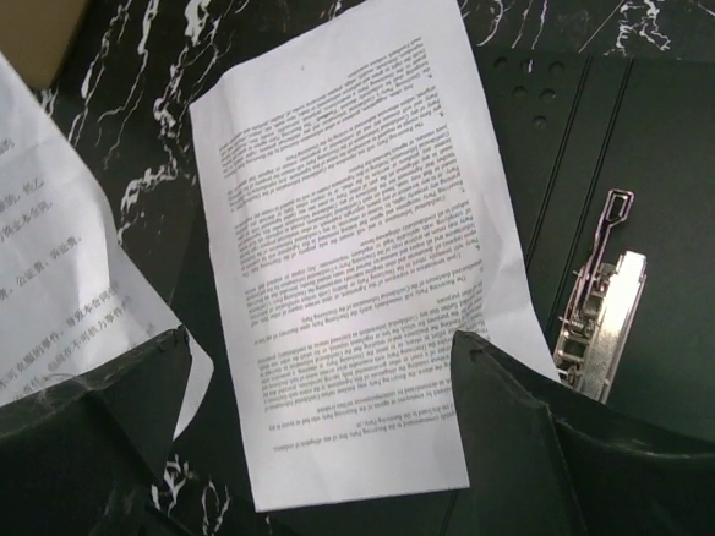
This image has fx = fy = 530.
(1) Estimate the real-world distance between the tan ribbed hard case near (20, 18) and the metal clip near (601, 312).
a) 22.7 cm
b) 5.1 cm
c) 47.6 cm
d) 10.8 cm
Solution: c
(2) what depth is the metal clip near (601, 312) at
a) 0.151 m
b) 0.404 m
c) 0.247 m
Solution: c
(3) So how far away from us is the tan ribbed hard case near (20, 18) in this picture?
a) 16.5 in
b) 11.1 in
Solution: a
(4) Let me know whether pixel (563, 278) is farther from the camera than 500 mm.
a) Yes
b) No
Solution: b
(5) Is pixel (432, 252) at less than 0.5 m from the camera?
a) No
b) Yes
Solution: b
